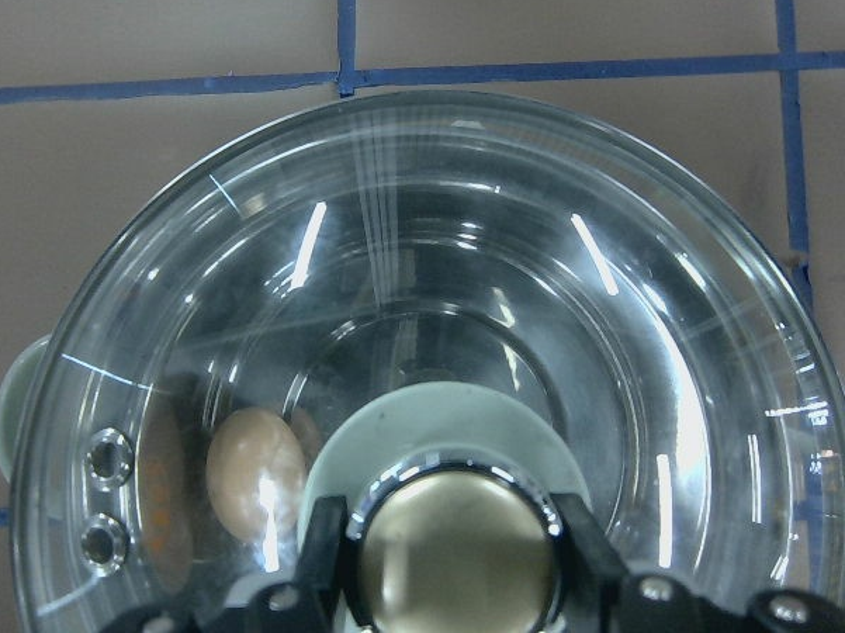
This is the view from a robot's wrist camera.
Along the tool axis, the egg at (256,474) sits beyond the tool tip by 6.1 cm.
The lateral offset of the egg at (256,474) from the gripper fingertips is 6.0 cm left.
